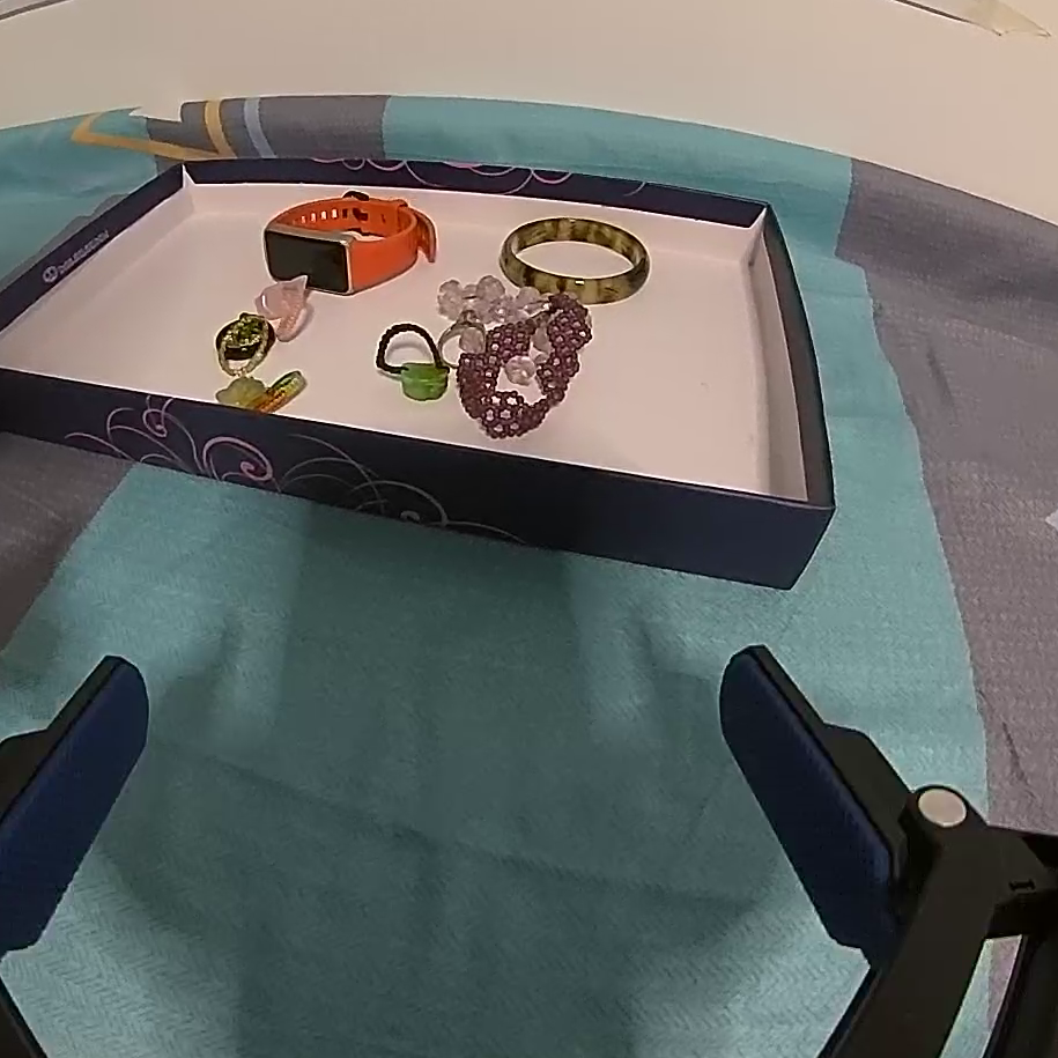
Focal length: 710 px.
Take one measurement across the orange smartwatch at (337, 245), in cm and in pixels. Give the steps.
Actual span: about 7.2 cm
Edges: (266, 259), (434, 228)
Span in the image = sqrt((434 - 266)^2 + (259 - 228)^2) = 171 px
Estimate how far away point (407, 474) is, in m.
0.178
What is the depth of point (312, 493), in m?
0.196
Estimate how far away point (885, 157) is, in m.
0.295
